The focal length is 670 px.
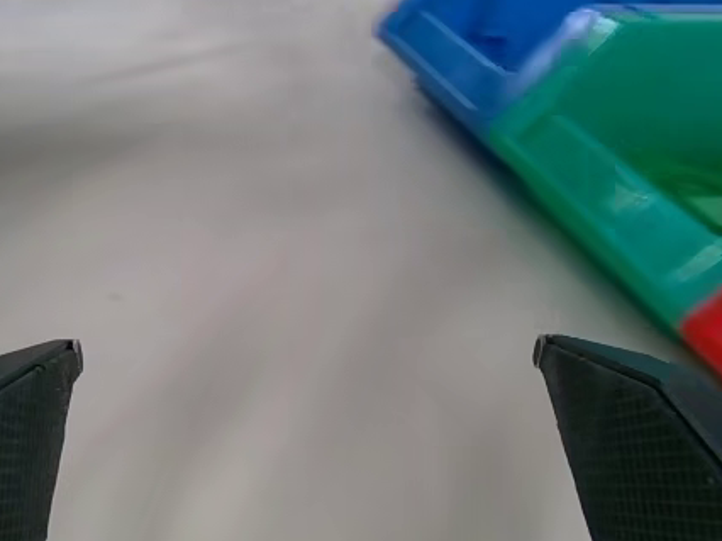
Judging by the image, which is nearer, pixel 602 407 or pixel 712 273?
pixel 602 407

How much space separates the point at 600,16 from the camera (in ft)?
0.930

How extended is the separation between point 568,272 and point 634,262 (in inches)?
1.45

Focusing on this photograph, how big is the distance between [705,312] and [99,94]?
0.278 meters

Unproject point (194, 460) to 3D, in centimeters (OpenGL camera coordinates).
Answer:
(-4.5, -5.2, -17.6)

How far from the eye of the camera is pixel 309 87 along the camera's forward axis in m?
0.369

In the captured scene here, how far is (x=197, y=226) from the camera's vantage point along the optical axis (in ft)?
0.847

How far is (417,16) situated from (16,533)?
337mm

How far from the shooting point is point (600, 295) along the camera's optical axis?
10.44 inches

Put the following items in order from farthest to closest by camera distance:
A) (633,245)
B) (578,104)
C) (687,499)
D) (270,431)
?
(578,104) → (633,245) → (270,431) → (687,499)

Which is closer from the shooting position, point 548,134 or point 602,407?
point 602,407

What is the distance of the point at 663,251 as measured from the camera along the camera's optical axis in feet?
0.769

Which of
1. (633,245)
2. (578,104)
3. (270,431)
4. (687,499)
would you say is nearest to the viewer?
(687,499)

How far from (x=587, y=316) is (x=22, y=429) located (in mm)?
217

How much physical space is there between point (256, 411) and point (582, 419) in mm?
119

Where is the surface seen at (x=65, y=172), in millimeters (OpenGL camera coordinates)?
(-123, 41, -270)

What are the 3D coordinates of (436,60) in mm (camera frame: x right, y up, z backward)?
(35, 101, -335)

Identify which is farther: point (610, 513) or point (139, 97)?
point (139, 97)

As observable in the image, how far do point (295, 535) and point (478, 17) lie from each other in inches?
12.33

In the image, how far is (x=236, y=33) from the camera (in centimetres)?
41.5

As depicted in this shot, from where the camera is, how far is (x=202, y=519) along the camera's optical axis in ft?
0.536

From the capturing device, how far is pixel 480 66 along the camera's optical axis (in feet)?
1.033

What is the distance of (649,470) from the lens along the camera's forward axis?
0.077 m
